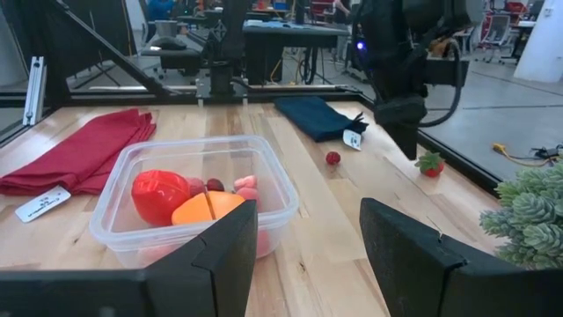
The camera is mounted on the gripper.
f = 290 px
A sideways reach starts at the small red ball at (332, 157) and ends at the red tomato at (161, 187). Which image direction is that, right or left?
=> Left.
Would a stick that only spans the distance from the camera to the red tomato at (161, 187) be long enough to touch the strawberry at (431, 162) from the camera?
=> No.
A list sorted from nearest to farthest from the camera puts the red tomato at (161, 187) before the small red ball at (332, 157). Is that order correct or wrong?
=> Correct.
Would moving the strawberry at (431, 162) leftward in the camera view bring it horizontally closer to the red tomato at (161, 187)?
=> Yes.
Would shoving the strawberry at (431, 162) rightward bring it closer to the middle of the picture?
=> No.
